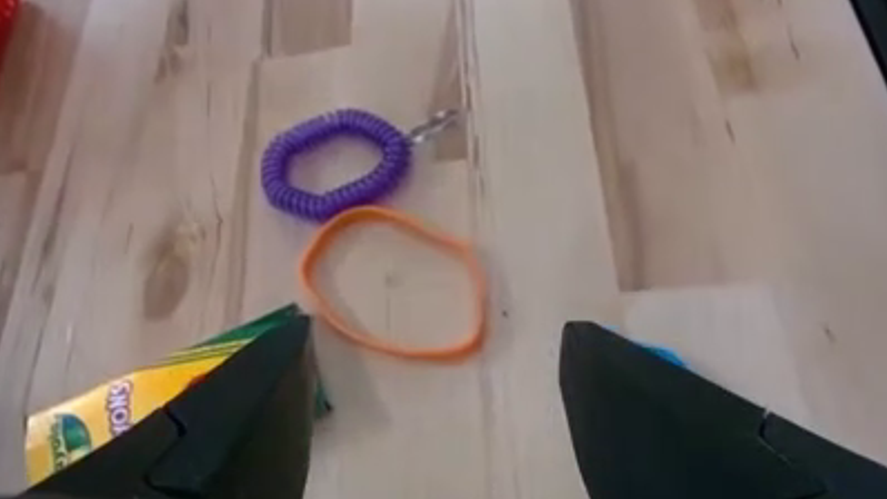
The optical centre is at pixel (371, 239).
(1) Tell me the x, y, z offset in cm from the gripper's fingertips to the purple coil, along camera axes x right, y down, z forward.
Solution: (-3.5, -3.2, 15.0)
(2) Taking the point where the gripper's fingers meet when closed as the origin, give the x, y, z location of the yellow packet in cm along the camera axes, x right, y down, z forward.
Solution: (-9.6, 3.7, 12.0)
